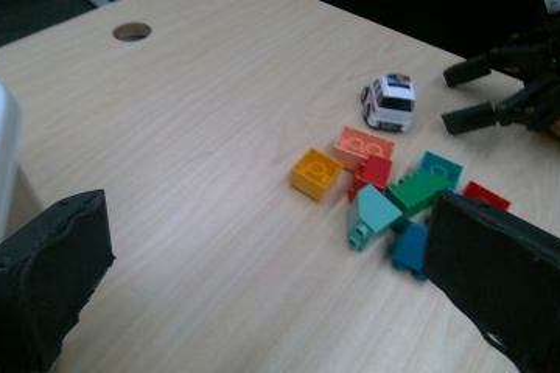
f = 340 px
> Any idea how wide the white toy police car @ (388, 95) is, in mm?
48 millimetres.
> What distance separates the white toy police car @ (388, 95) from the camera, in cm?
31.1 centimetres.
